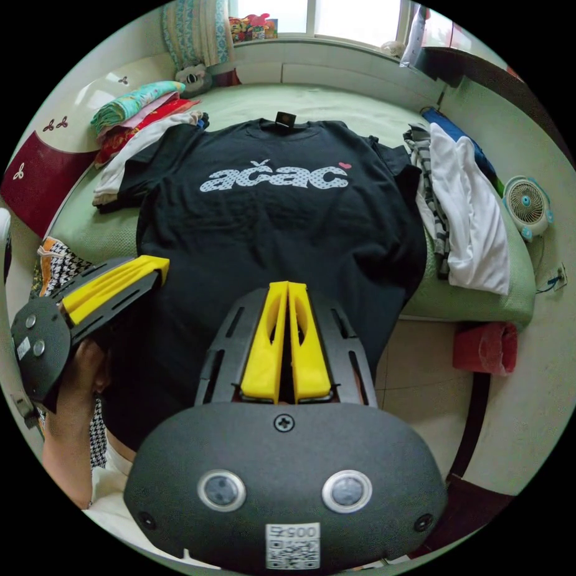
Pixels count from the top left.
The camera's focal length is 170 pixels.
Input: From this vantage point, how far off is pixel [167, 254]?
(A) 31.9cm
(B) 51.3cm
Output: (A) 31.9cm
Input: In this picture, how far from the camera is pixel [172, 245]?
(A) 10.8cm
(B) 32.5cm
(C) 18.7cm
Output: (B) 32.5cm
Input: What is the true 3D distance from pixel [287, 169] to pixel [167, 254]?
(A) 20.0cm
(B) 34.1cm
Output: (B) 34.1cm
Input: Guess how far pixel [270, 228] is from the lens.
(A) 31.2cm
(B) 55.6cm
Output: (A) 31.2cm
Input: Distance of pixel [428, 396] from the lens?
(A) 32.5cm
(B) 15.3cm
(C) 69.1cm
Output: (C) 69.1cm
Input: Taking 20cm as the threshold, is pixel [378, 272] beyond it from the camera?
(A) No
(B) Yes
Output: (B) Yes
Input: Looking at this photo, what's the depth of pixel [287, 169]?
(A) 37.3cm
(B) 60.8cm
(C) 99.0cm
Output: (A) 37.3cm
